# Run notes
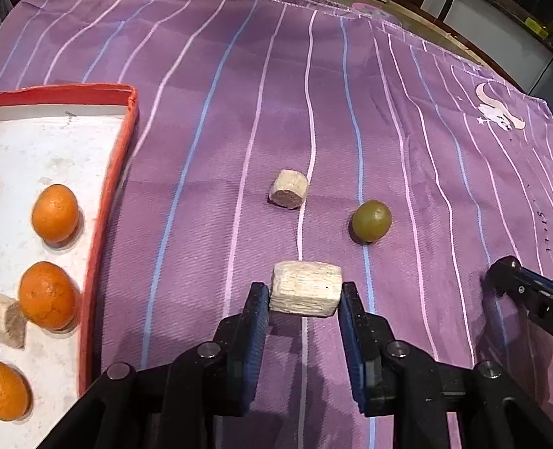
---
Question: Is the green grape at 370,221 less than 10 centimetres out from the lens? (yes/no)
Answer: No.

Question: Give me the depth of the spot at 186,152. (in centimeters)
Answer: 20.3 centimetres.

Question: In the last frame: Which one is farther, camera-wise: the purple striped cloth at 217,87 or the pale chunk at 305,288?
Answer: The purple striped cloth.

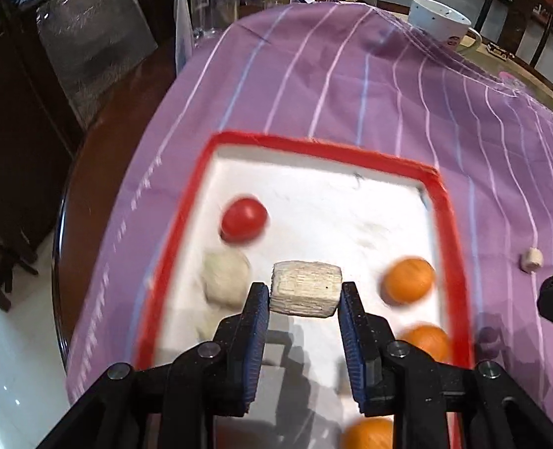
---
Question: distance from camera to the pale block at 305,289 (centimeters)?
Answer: 11.3 centimetres.

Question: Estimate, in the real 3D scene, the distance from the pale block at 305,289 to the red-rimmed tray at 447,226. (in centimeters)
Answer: 16.3 centimetres.

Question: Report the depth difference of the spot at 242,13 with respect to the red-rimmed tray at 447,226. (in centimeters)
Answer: 29.3 centimetres.

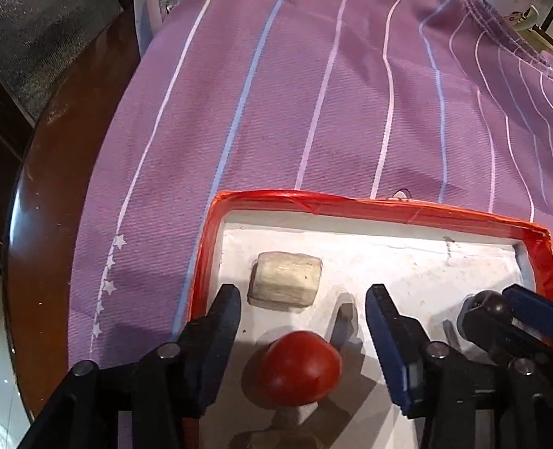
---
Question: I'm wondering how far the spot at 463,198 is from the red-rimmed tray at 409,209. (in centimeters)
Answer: 5.8 centimetres.

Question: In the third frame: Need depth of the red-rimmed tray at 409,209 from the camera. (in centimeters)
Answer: 13.3 centimetres.

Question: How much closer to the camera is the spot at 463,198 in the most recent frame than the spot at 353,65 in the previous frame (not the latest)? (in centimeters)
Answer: 16.3 centimetres.

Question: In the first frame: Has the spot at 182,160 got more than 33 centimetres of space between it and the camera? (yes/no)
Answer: No.

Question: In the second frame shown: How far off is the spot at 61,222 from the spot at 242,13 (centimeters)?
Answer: 51.5 centimetres.

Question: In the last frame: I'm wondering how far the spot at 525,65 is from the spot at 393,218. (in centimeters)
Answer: 35.7 centimetres.

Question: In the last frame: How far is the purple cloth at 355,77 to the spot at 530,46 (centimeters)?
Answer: 35.4 centimetres.

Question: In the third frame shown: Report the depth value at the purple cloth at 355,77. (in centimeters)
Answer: 15.8 centimetres.

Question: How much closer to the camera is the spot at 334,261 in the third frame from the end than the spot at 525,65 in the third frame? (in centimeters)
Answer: 6.9 centimetres.

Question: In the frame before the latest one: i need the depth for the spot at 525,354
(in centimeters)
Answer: 17.8 centimetres.

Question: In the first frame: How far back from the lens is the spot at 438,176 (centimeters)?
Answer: 24.5 centimetres.

